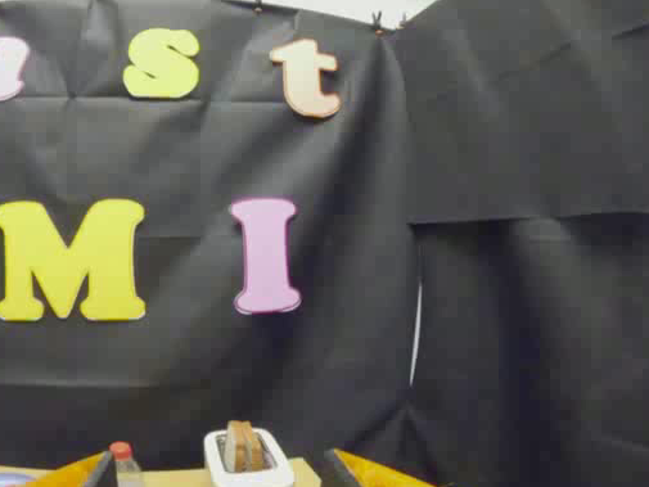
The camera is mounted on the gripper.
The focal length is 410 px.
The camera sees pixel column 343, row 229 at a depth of 104.9 cm.
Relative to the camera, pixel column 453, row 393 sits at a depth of 91.4 cm.
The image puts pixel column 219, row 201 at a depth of 95.1 cm.
